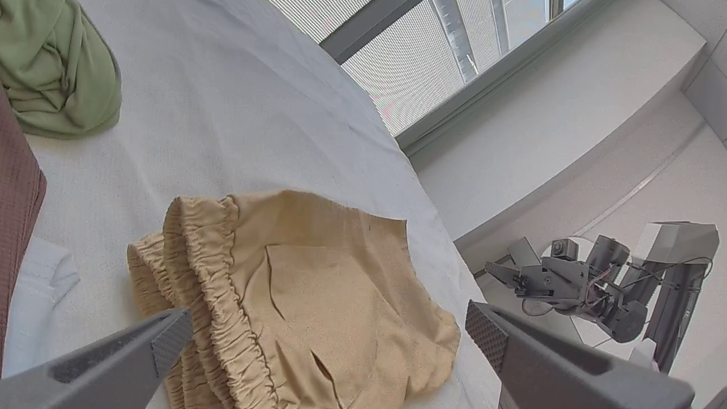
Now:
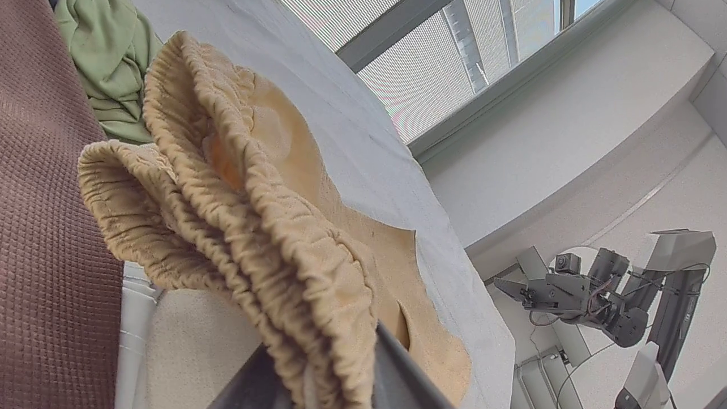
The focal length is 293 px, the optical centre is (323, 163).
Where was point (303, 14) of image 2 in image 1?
[286, 4]
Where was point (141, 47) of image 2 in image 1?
[63, 32]
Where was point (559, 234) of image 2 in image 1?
[550, 225]
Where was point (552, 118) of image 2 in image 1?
[544, 108]
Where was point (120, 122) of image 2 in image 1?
[40, 112]
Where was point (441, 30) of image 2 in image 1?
[431, 20]
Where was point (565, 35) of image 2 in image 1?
[554, 24]
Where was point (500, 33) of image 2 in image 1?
[490, 24]
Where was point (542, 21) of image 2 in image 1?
[532, 13]
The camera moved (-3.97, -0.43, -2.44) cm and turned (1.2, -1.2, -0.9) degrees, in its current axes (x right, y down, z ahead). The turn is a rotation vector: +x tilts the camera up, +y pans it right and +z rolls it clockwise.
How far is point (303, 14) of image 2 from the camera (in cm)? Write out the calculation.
In image 1: (286, 4)
Lens distortion: too large to triangulate
Estimated depth: about 127.4 cm
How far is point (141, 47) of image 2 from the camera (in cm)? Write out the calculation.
In image 1: (63, 32)
Lens distortion: too large to triangulate
Estimated depth: about 17.1 cm
